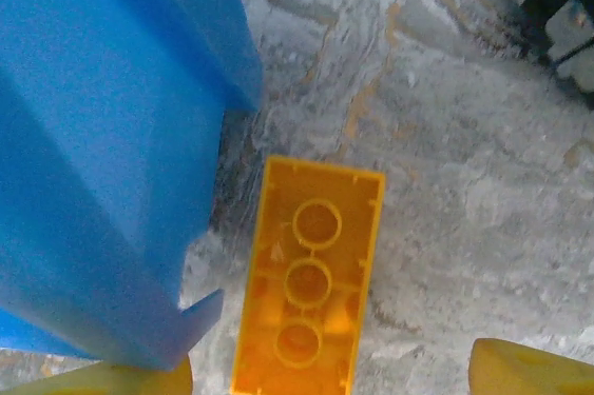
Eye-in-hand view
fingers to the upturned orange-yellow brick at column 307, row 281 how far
About 2.3 cm.
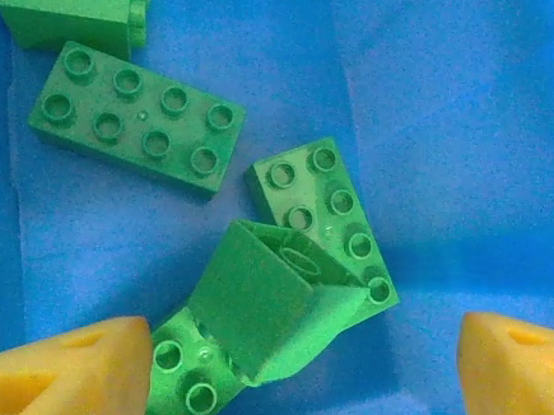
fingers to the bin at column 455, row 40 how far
About 9.4 cm.
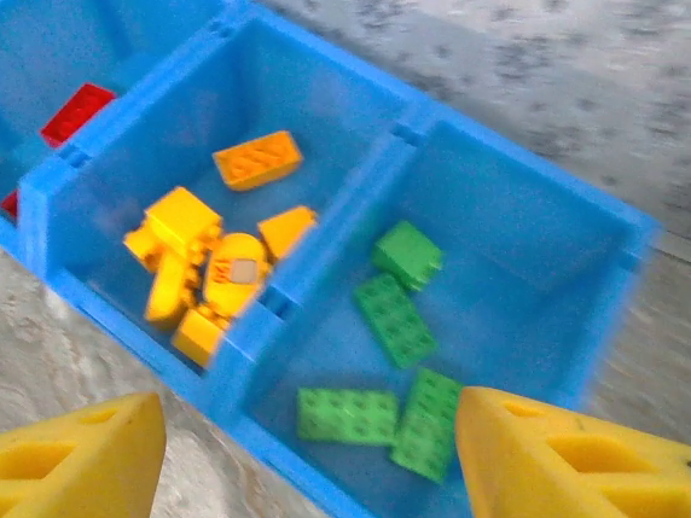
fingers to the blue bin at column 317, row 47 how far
About 28.7 cm.
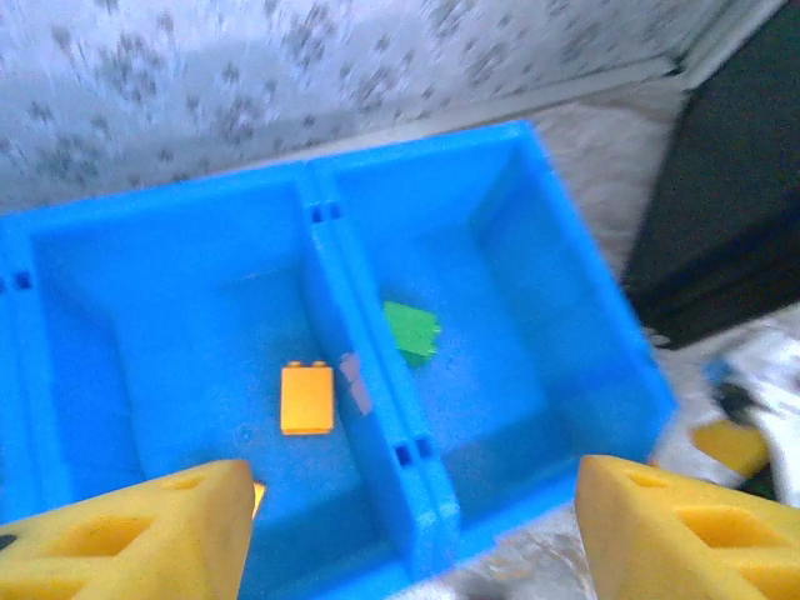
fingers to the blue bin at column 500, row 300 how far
About 31.4 cm.
